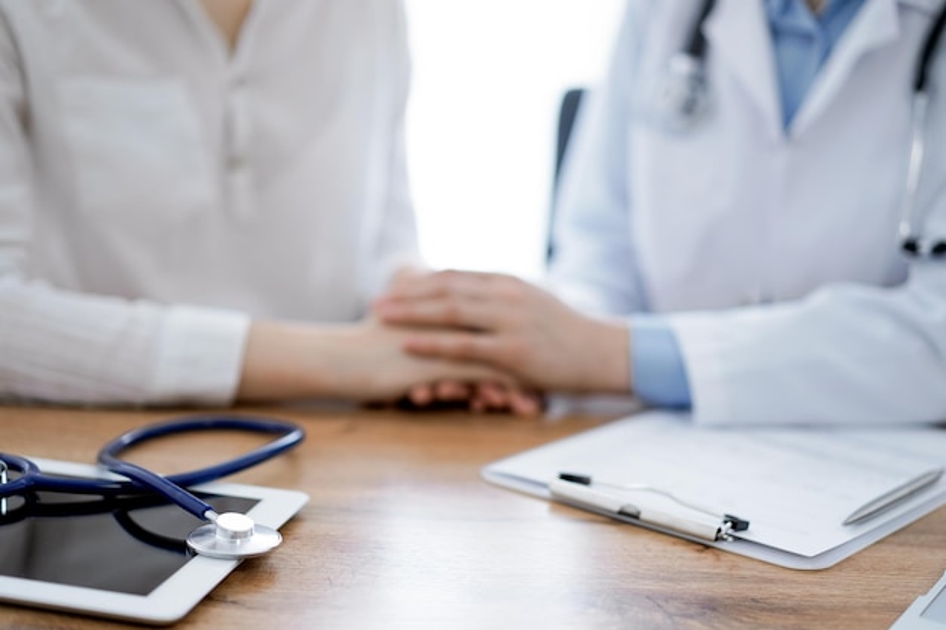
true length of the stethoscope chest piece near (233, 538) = 4.5 centimetres
